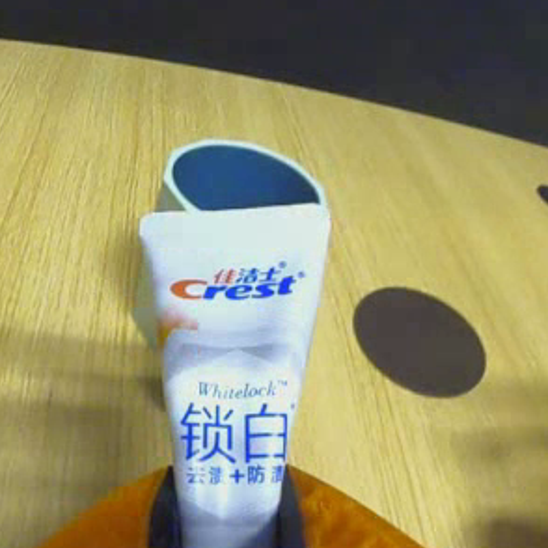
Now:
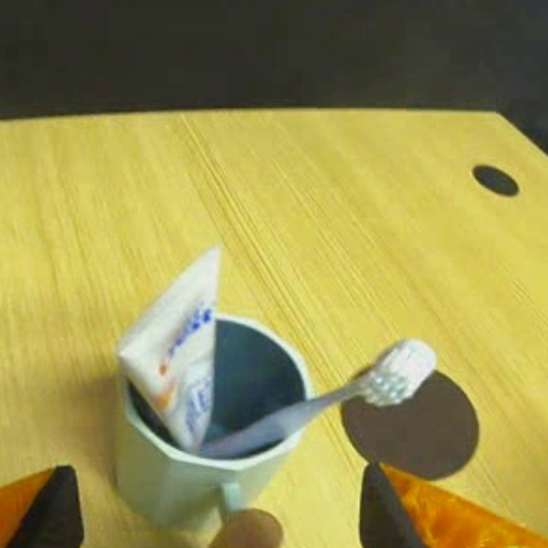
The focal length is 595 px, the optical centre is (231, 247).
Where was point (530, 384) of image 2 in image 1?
[543, 349]
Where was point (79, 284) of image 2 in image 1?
[152, 171]
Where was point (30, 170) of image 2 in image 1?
[140, 92]
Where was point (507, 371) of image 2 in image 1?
[523, 333]
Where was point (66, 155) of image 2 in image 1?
[173, 89]
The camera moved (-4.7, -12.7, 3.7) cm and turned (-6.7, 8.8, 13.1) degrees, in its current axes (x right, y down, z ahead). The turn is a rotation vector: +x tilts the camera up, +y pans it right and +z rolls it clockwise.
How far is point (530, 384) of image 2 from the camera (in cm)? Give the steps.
Same point in image 1: (543, 349)
Lens distortion: too large to triangulate
Depth by eye ≈ 40.1 cm
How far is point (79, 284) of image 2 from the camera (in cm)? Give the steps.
Same point in image 1: (152, 171)
Lens distortion: too large to triangulate
Depth by eye ≈ 40.6 cm
